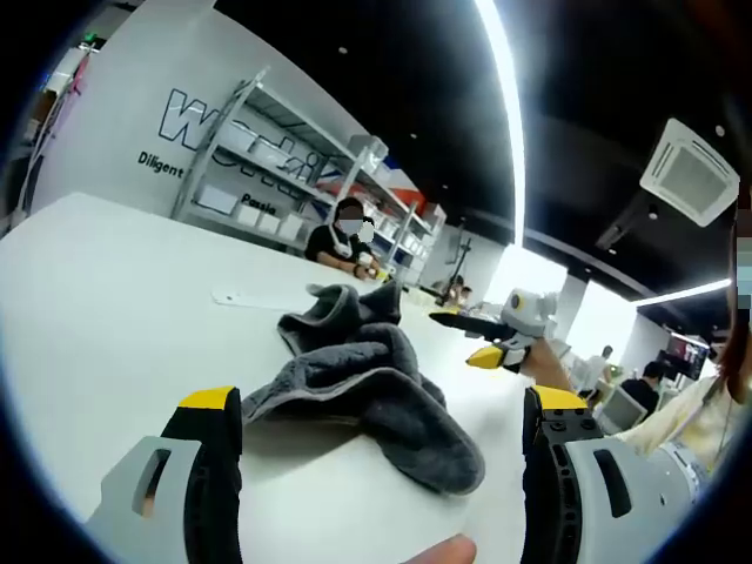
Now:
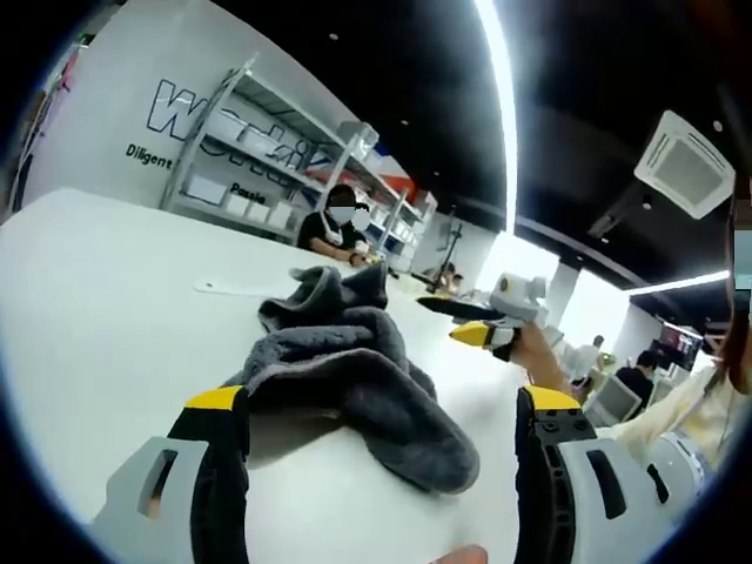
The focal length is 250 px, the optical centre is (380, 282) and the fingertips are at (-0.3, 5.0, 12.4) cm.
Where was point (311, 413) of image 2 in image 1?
[331, 419]
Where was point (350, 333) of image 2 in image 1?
[369, 349]
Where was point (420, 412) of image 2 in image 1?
[433, 420]
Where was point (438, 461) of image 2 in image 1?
[449, 465]
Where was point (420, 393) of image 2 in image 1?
[432, 402]
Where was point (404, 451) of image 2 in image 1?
[417, 456]
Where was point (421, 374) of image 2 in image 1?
[432, 385]
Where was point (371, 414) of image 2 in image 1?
[388, 422]
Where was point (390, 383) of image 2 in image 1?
[406, 396]
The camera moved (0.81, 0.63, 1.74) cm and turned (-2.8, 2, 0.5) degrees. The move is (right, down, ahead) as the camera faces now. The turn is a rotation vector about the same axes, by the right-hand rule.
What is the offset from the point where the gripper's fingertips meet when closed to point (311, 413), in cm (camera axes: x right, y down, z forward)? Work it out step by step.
In image 1: (331, 419)
Lens distortion: too large to triangulate
Depth by eye ≈ 17.5 cm
Right of the camera ≈ -5.5 cm
Down from the camera ≈ 10.5 cm
Offset = (right, down, depth) − fingertips = (-5.5, 10.5, 17.5) − (-0.3, 5.0, 12.4) = (-5.2, 5.5, 5.1) cm
Between the fingers? no
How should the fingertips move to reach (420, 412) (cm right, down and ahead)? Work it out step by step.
In image 1: (433, 420)
Lens distortion: too large to triangulate
Depth by eye ≈ 18.3 cm
Right of the camera ≈ 3.3 cm
Down from the camera ≈ 10.6 cm
Offset = (right, down, depth) − fingertips = (3.3, 10.6, 18.3) − (-0.3, 5.0, 12.4) = (3.6, 5.6, 5.9) cm
Between the fingers? no
